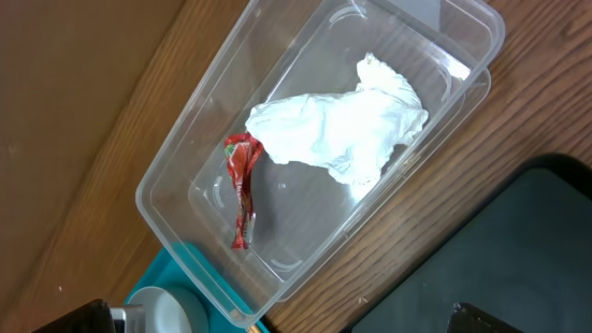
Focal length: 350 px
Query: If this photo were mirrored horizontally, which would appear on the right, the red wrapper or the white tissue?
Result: The red wrapper
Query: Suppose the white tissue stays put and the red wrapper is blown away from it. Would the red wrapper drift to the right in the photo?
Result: No
